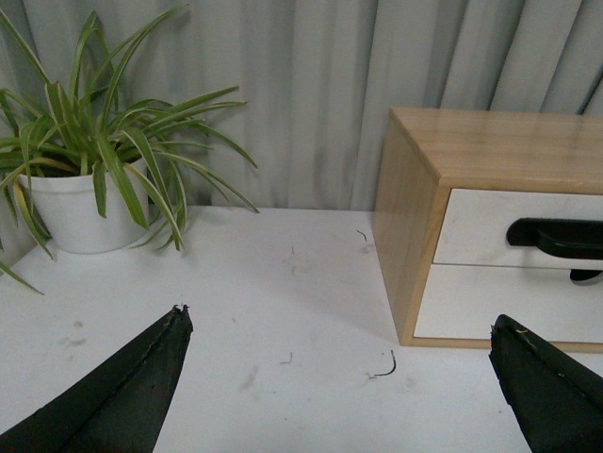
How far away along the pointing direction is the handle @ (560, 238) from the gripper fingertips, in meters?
0.202
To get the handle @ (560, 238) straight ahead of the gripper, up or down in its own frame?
down
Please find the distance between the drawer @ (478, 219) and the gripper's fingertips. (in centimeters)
28.5
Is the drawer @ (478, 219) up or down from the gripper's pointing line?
down
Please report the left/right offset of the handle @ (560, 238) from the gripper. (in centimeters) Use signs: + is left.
-21.8
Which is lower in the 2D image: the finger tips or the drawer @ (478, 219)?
the finger tips
